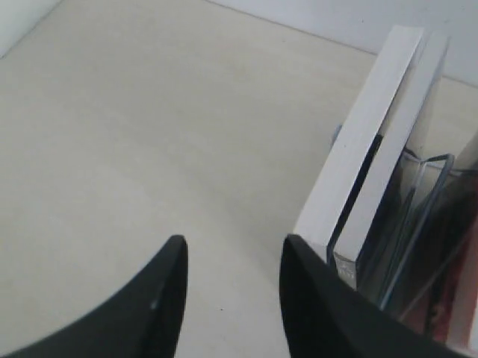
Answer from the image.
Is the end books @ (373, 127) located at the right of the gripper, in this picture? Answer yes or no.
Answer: Yes.
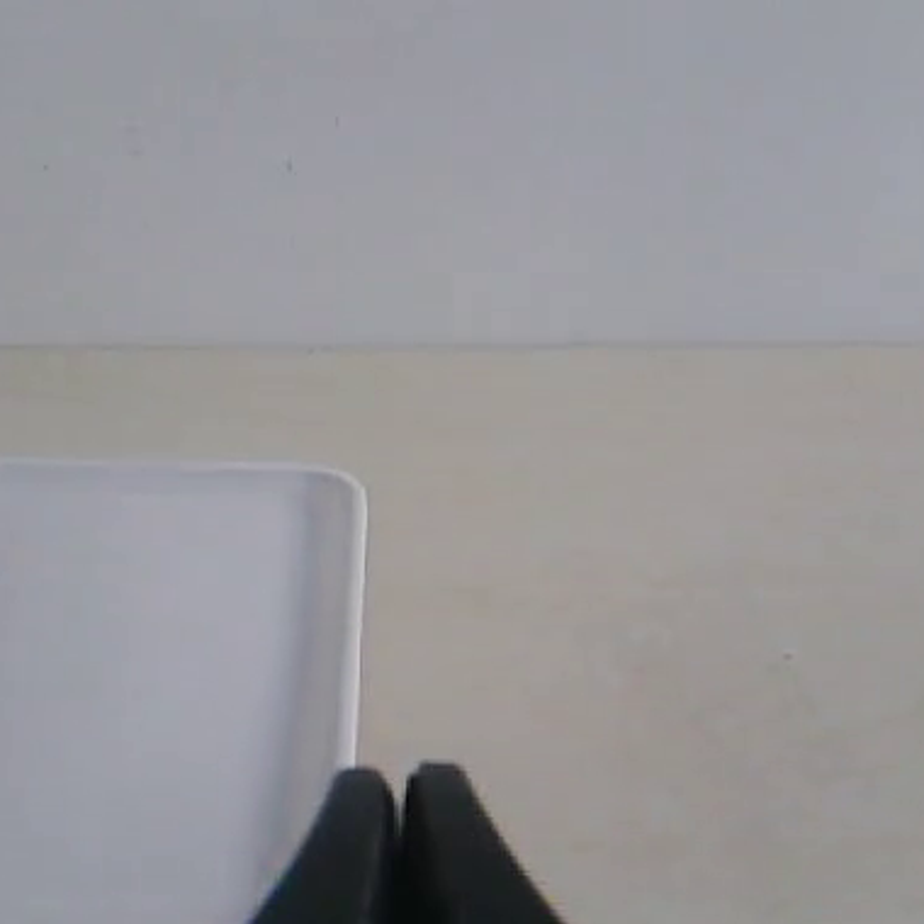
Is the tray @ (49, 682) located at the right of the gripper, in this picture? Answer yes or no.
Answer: No.
